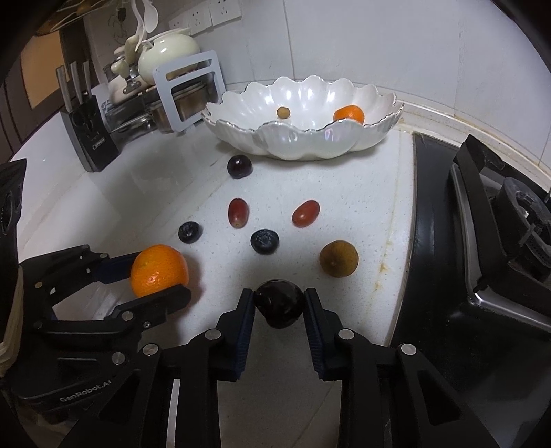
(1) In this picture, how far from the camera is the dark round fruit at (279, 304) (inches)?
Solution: approx. 4.3 inches
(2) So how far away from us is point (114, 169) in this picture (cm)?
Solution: approx. 37.1 centimeters
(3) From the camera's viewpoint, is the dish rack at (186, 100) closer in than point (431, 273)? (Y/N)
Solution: N
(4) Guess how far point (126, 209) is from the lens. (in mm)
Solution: approx. 247 millimeters
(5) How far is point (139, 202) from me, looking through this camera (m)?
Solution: approx. 0.251 meters
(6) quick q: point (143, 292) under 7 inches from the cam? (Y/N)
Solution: Y
